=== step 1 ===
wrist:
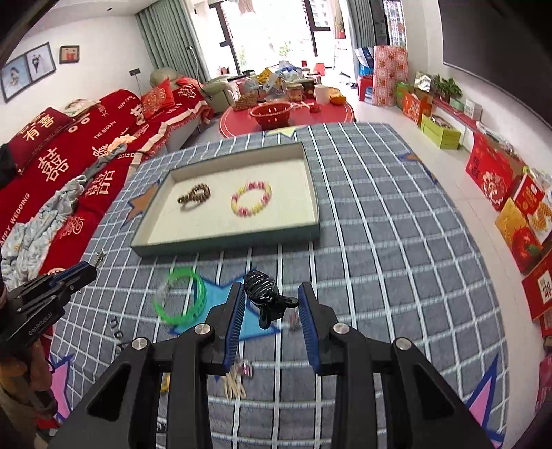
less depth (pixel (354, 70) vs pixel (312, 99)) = pixel (312, 99)
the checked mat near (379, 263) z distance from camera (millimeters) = 227
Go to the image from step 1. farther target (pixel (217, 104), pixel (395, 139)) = pixel (217, 104)
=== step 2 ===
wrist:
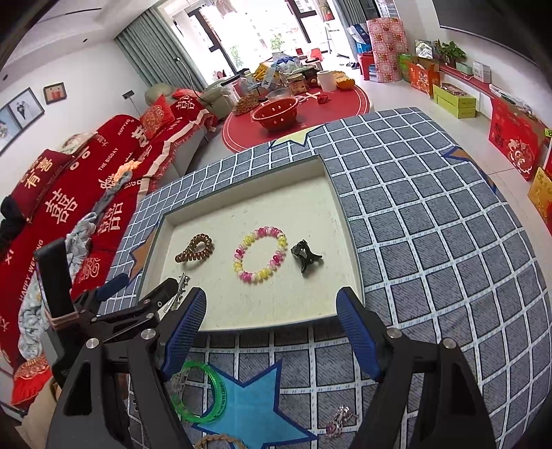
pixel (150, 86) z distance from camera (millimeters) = 2315
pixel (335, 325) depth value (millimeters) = 175
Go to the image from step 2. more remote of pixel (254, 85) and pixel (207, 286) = pixel (254, 85)
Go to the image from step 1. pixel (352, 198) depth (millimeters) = 300
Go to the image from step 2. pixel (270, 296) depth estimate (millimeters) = 216
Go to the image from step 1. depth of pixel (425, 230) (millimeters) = 236
